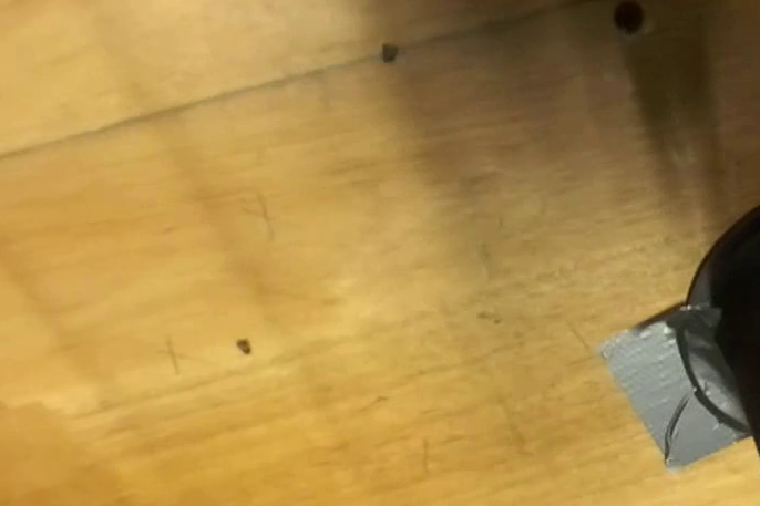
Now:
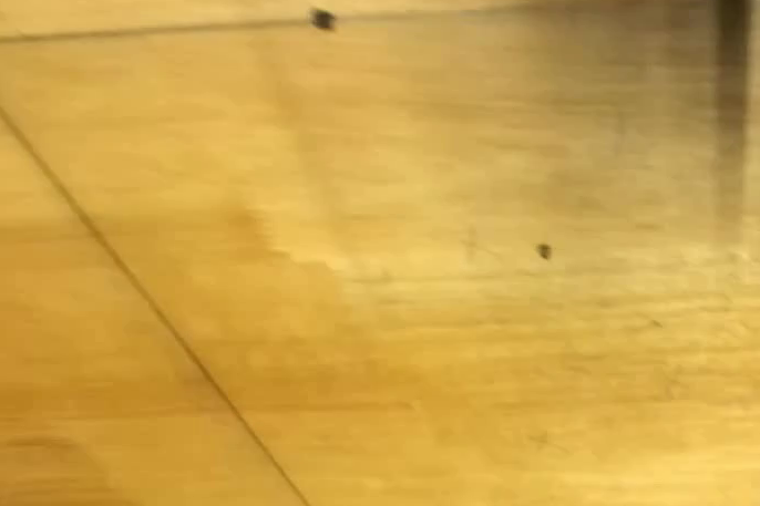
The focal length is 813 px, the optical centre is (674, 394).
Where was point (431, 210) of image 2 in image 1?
[122, 328]
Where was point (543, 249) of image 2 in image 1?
[243, 345]
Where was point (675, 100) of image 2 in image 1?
[302, 174]
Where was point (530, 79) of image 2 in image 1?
[164, 181]
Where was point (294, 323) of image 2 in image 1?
[33, 476]
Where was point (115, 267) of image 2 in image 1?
out of view
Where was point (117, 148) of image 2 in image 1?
out of view
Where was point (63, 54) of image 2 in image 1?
out of view
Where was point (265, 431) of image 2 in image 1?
out of view
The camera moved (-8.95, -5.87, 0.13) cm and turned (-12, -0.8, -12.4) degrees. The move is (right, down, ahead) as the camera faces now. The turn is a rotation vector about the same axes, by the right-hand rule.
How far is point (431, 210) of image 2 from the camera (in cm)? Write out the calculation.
Match in image 1: (122, 328)
Lens distortion: small
Corrected for the turn = (122, 328) rotated by (12, 0.8, 12.4) degrees = (155, 30)
Disparity in x = 155 − 431 = -276 px
Pixels from centre = 155 − 674 = -519 px
Depth = (focal length × move right − pixels from centre × move ahead) / disparity = (813 × (-8.95) − (-519) × 0.13) / (-276) = (-7276.35 − (-67.47)) / (-276) = -7208.88 / (-276) = 26.1 cm
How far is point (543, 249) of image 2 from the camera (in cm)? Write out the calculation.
Match in image 1: (243, 345)
Lens distortion: small
Corrected for the turn = (243, 345) rotated by (12, 0.8, 12.4) degrees = (277, 76)
Disparity in x = 277 − 543 = -266 px
Pixels from centre = 277 − 674 = -397 px
Depth = (focal length × move right − pixels from centre × move ahead) / disparity = (813 × (-8.95) − (-397) × 0.13) / (-266) = (-7276.35 − (-51.61)) / (-266) = -7224.74 / (-266) = 27.2 cm
